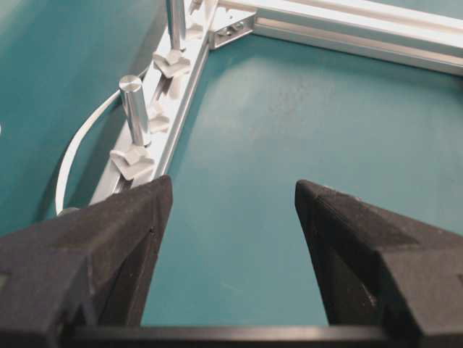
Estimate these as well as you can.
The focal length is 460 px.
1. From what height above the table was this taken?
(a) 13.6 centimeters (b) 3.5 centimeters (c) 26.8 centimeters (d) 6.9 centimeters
(c) 26.8 centimeters
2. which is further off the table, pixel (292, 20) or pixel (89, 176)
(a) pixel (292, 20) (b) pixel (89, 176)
(a) pixel (292, 20)
